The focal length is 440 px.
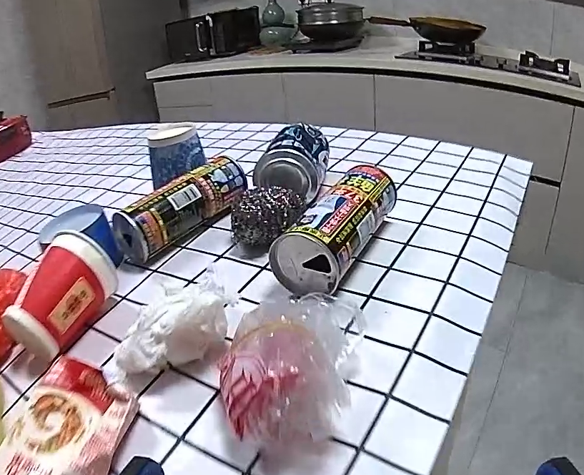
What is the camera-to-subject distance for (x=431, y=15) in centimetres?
183.8

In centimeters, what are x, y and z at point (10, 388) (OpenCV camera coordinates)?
(-20.9, 9.5, 25.8)

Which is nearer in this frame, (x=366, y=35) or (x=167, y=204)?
(x=167, y=204)

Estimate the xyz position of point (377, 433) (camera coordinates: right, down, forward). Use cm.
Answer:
(4.2, 9.8, 20.2)

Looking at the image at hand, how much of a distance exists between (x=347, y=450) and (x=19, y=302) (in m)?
0.23

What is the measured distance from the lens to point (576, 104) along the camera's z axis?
1245 millimetres

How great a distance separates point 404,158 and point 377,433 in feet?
1.24

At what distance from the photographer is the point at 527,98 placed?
133.4 centimetres

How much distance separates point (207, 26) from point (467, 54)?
4.164ft

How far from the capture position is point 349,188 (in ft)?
1.09

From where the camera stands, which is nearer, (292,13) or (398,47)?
(398,47)

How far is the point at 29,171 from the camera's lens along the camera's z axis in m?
0.76

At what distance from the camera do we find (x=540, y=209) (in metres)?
1.50

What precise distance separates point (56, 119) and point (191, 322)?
291.8 cm

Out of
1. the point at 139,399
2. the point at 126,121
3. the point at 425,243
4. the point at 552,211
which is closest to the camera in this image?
the point at 139,399

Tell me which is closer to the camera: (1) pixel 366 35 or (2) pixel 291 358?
(2) pixel 291 358

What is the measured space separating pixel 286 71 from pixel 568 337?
5.078 ft

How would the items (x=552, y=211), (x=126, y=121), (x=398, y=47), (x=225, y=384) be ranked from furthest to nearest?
(x=126, y=121)
(x=398, y=47)
(x=552, y=211)
(x=225, y=384)

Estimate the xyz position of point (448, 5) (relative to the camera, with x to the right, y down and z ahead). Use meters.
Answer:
(0.673, -1.132, 1.769)

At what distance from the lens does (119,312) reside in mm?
315

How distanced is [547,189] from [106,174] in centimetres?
147.2

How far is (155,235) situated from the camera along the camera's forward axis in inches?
14.14

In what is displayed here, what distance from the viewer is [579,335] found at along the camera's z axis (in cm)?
129.7
